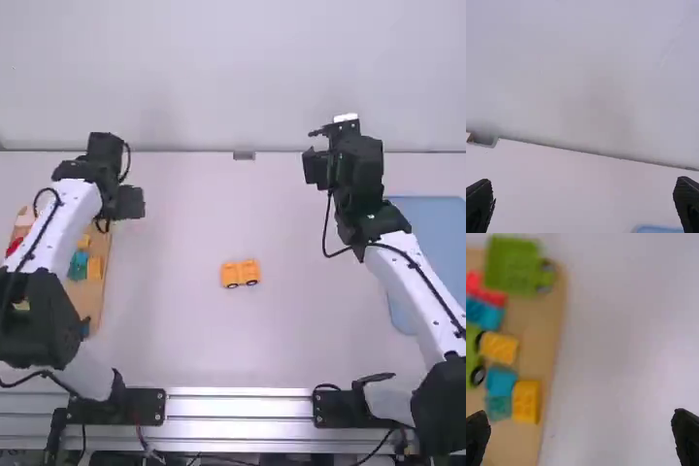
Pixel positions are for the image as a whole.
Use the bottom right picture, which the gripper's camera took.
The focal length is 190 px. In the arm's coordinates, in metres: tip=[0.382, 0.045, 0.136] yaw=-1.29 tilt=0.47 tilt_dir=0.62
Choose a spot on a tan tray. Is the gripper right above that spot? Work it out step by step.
Tan tray: pixel (547, 320)
Spot straight below the gripper: (601, 374)
Offset right in the picture ≈ -0.073 m
Offset up in the picture ≈ 0.074 m
Picture right, in the arm's axes = (cos(yaw), sin(yaw)) = (cos(-1.29), sin(-1.29)) = (0.277, -0.961)
Picture up, in the arm's axes = (-sin(yaw), cos(yaw)) = (0.961, 0.277)
Move = offset right × picture right + offset up × picture up = -0.073 × (0.277, -0.961) + 0.074 × (0.961, 0.277) = (0.051, 0.091) m
Target = tip + move = (0.382, 0.045) + (0.051, 0.091) = (0.433, 0.136) m
Distance to move = √(0.051² + 0.091²) = 0.104 m
Lined up (within 0.02 m)? 0.104 ≥ 0.02, so no
